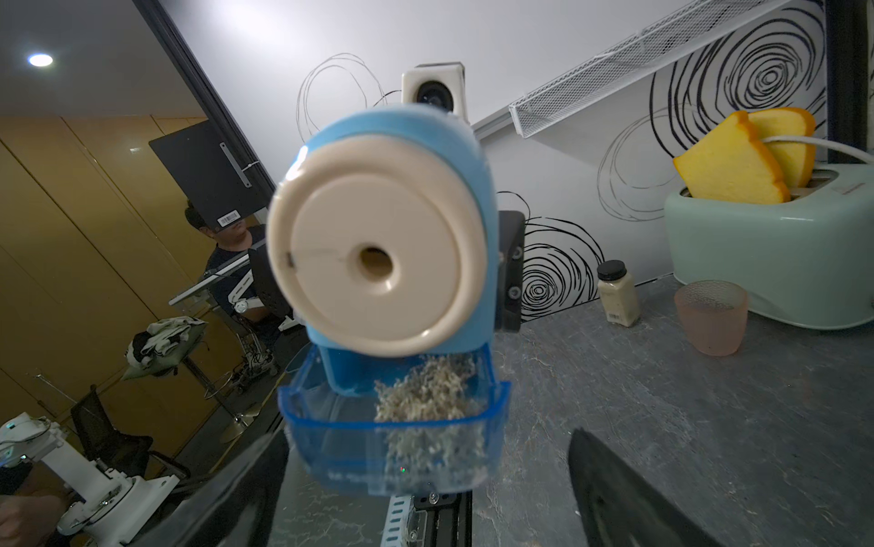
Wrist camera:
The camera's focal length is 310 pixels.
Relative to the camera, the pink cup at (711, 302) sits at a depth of 16 inches.
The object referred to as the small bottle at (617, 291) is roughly 4 inches long.
